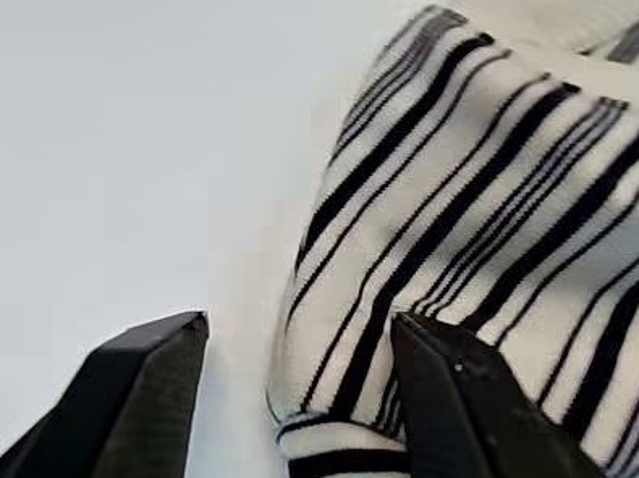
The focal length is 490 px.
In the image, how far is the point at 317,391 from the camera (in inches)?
3.62

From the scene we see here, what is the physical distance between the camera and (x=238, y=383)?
97 mm

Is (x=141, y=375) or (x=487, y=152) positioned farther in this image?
(x=487, y=152)

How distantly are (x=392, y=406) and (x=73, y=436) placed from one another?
2.16 inches

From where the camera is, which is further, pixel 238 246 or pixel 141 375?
pixel 238 246

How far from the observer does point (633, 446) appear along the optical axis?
7.8 cm

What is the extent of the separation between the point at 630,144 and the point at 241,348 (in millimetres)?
90

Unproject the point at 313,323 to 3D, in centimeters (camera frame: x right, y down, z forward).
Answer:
(-0.1, 1.7, 9.9)

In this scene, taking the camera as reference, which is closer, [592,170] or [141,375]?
[141,375]

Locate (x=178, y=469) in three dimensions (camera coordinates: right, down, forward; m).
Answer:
(-0.023, 0.037, 0.074)

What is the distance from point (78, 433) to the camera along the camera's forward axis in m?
0.057

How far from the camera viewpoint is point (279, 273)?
108 millimetres

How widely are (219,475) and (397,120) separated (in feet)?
0.273

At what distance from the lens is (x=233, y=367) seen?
0.099 metres

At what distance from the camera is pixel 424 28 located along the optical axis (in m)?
0.120

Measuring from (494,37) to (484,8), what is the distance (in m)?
0.010

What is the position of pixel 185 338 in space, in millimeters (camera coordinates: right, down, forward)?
(-23, 17, 80)

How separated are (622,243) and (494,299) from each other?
2.7 centimetres

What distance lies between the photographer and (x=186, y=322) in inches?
3.26

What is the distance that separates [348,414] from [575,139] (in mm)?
74

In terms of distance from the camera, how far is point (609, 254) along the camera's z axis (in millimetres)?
98
